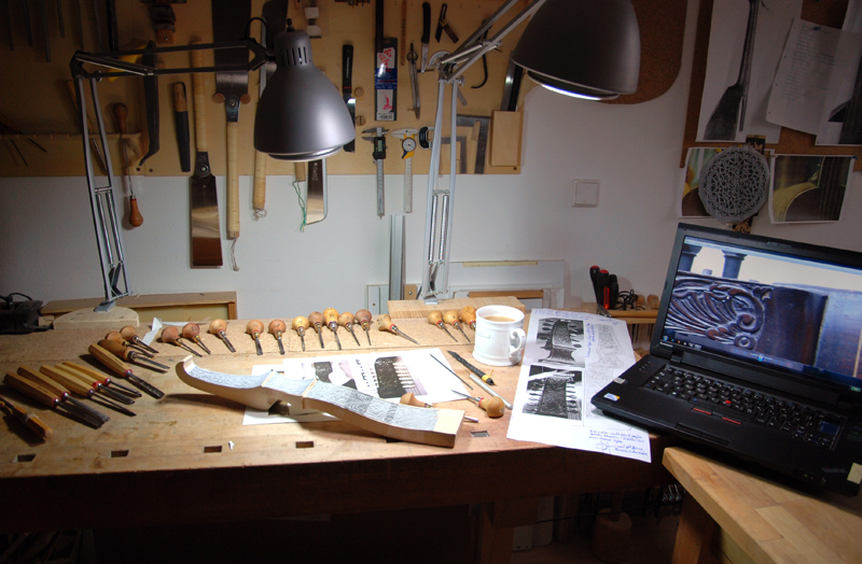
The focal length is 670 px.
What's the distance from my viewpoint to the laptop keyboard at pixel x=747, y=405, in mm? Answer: It's 911 millimetres away.
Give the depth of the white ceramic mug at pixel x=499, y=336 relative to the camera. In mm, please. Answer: That's 1097 millimetres.
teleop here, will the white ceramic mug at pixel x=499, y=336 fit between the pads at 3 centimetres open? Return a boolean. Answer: False
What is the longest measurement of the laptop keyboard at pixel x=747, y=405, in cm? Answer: around 26 centimetres
